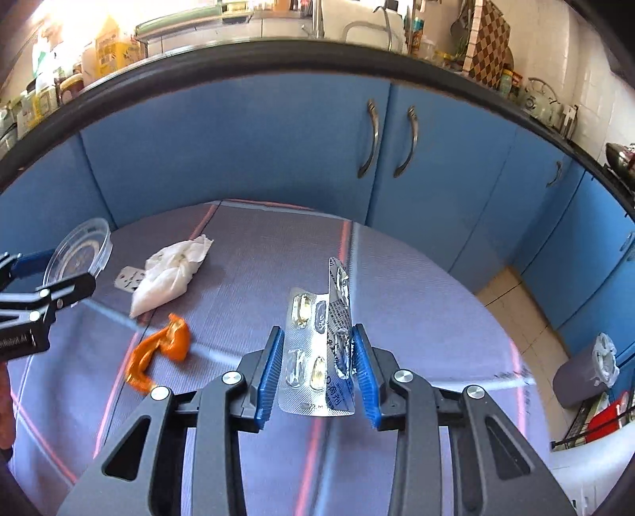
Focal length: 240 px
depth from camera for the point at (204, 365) Roughly 5.7 inches.
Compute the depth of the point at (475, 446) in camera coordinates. Roughly 1.6 inches.
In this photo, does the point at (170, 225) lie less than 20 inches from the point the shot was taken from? Yep.
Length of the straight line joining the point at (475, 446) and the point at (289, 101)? Roughly 11.6 inches.
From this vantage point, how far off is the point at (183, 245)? Roughly 7.0 inches.
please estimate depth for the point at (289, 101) Roughly 8.5 inches.
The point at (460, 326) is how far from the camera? Roughly 6.7 inches.
